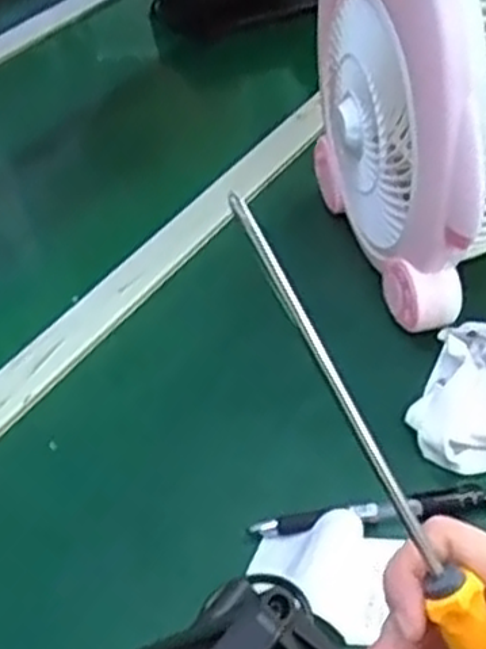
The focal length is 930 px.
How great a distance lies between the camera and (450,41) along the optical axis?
0.504 m

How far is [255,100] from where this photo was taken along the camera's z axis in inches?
54.22

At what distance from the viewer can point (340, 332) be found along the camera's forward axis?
24.17 inches

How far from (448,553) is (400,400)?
271 millimetres

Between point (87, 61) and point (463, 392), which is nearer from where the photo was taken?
point (463, 392)

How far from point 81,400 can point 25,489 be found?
7.8 centimetres

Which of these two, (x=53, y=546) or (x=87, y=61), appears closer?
(x=53, y=546)

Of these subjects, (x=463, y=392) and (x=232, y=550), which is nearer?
(x=232, y=550)

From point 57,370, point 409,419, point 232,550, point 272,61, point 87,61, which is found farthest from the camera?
point 87,61

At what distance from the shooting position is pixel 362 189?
659 millimetres

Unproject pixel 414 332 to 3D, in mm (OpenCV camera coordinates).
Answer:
(117, 6, 629)

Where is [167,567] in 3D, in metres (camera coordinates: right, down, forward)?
(-0.042, 0.137, 0.532)

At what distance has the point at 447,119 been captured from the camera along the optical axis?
0.525m

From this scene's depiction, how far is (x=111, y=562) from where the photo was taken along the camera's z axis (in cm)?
54.6

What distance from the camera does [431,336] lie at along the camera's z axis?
619 millimetres

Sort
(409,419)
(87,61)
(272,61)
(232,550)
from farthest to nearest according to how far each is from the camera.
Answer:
(87,61)
(272,61)
(409,419)
(232,550)

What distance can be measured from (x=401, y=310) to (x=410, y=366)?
0.143 feet

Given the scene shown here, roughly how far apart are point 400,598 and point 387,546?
0.211 meters

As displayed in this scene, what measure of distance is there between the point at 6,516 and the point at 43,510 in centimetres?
2.3

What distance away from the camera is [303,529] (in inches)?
20.70

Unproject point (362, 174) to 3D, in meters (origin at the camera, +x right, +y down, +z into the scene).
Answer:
(0.084, -0.106, 0.651)

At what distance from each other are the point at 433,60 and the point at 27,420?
342mm

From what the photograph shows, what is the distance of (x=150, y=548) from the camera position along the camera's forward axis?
54.9 centimetres
